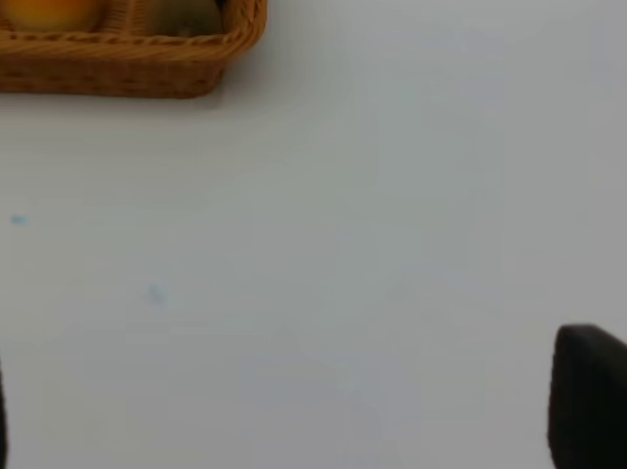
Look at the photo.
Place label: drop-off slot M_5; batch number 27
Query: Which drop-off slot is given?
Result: The drop-off slot is M_5.
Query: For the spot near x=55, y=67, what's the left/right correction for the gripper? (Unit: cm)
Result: left: 11.9
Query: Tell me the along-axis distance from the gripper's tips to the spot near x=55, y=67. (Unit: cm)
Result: 36.1
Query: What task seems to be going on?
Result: Unclear; perhaps moving items to or from a basket
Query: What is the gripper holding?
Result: Nothing visible
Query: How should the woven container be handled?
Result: Keep it level and grip the rim gently
